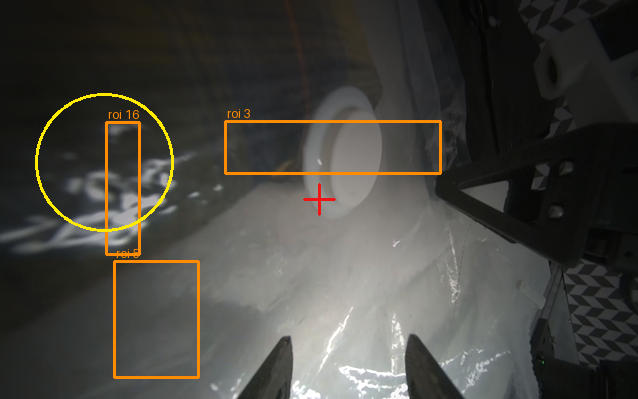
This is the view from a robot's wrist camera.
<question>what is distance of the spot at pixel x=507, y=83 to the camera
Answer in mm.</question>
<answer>~281 millimetres</answer>
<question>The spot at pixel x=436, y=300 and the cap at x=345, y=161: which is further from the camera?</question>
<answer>the spot at pixel x=436, y=300</answer>
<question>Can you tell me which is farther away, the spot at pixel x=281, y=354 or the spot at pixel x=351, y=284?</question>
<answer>the spot at pixel x=351, y=284</answer>
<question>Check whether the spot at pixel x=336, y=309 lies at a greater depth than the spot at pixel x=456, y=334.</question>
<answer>nope</answer>
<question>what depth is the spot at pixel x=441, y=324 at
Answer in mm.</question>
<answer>~211 millimetres</answer>
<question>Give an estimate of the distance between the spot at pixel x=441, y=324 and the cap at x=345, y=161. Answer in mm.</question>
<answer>~196 millimetres</answer>
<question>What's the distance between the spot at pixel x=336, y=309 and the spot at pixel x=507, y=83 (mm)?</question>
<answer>~331 millimetres</answer>
